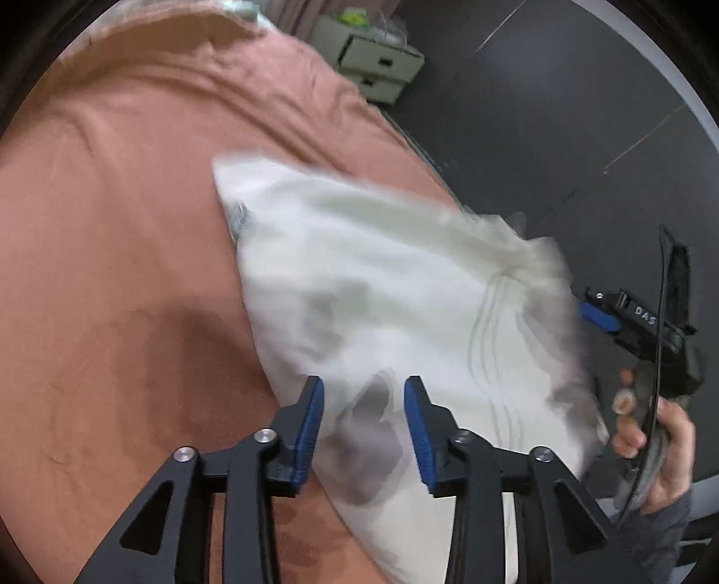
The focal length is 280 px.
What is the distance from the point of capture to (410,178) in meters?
0.287

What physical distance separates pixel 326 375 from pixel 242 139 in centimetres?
23.4

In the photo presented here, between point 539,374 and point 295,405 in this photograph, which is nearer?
point 295,405

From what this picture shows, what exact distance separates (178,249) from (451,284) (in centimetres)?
20.1

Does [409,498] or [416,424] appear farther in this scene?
[409,498]

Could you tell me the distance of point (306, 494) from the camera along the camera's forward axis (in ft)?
0.446

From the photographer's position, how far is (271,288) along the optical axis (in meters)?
0.141

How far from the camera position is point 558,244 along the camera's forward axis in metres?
0.851

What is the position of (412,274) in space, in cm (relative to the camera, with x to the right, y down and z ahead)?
(3.5, -2.6, 19.0)

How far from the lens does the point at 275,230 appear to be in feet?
0.508

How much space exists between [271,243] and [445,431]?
13.3 cm

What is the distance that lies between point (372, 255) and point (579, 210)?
102.2 cm

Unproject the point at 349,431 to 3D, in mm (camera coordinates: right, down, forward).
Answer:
(-6, 62, 134)

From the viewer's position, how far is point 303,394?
10.2cm

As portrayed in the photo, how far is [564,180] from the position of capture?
0.731 meters

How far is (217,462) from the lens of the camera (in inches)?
2.62

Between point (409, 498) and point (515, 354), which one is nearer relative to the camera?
point (409, 498)

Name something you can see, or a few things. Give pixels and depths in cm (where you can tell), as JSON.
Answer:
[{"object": "salmon bedspread", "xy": [126, 252]}, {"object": "white garment", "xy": [387, 297], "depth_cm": 17.2}]
